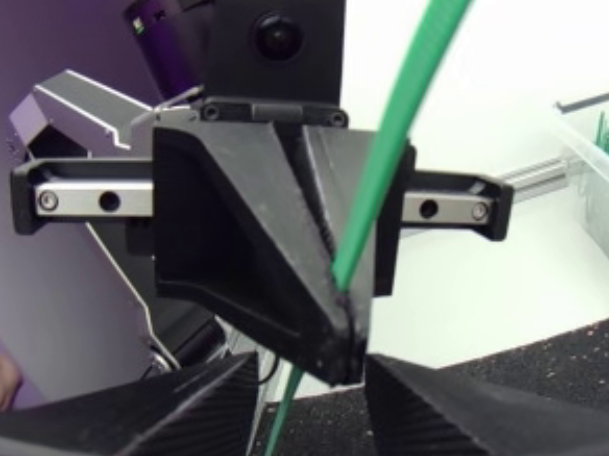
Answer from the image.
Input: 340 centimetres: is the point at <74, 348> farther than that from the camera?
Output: No
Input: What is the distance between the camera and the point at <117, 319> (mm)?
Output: I'd say 1711 millimetres.
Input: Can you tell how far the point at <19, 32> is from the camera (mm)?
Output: 1158 millimetres, roughly.
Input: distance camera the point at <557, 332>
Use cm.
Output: 44 centimetres.
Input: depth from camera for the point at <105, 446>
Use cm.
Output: Around 4 centimetres.
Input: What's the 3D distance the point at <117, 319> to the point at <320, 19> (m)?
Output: The distance is about 1.77 metres.
